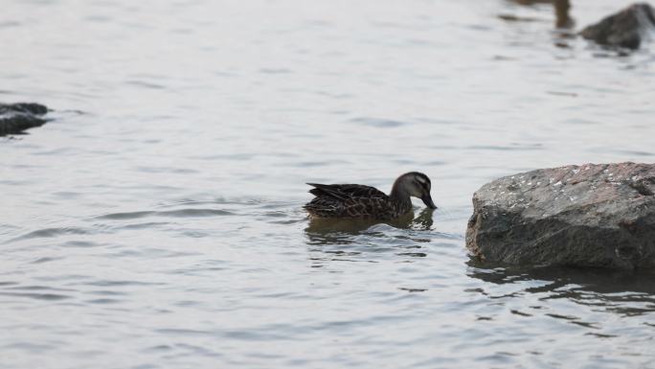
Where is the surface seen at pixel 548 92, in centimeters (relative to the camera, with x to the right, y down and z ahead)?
(339, -141, 1761)

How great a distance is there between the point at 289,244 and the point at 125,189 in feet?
8.13

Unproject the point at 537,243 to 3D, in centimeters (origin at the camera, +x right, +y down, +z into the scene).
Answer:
(171, 48, 934)

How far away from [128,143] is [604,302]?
709cm

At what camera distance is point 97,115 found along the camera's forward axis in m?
15.3

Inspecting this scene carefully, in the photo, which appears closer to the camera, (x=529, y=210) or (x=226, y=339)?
(x=226, y=339)

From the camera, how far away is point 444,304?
8539 millimetres

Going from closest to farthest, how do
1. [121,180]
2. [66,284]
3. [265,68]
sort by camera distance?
[66,284], [121,180], [265,68]

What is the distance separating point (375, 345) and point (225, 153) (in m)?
6.36

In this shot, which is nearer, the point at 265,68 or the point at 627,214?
the point at 627,214

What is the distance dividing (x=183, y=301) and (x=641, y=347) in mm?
3243

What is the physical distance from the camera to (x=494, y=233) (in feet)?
31.2

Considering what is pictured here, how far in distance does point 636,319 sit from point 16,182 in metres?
6.64

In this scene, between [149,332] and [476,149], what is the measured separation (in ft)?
23.8

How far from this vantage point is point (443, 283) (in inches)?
358

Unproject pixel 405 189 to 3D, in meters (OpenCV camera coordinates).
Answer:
(0.80, 0.05, 11.75)

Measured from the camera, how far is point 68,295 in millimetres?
8430

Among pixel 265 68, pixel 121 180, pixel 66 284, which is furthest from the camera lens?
pixel 265 68

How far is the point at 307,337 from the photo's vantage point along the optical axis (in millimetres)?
7766

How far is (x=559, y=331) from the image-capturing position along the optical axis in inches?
313

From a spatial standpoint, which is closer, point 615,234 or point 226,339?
point 226,339

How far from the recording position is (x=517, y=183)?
32.6 feet

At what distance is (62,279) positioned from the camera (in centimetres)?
880
